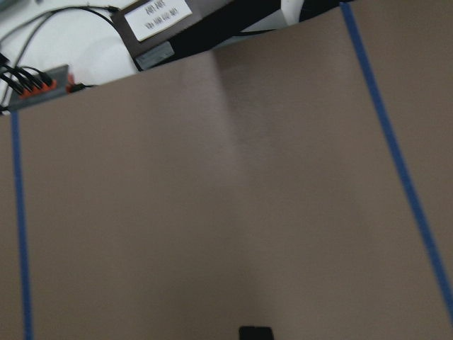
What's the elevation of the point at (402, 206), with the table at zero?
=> 0.0 cm
